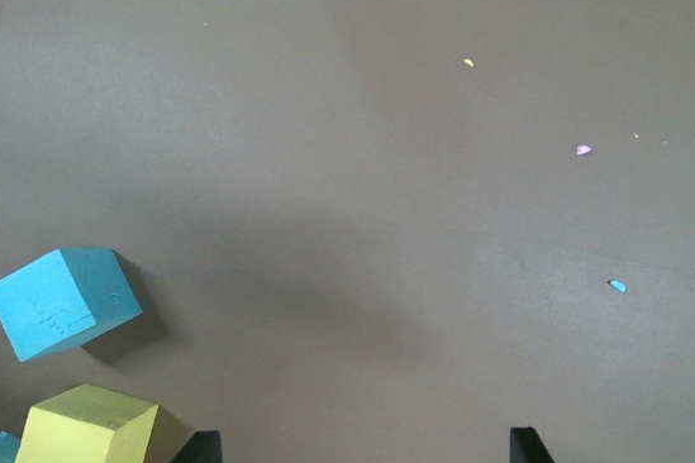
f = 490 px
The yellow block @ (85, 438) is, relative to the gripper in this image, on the left.
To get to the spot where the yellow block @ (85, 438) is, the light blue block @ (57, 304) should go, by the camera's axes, 1.9 centimetres right, 9.3 centimetres down and 0.0 centimetres back.
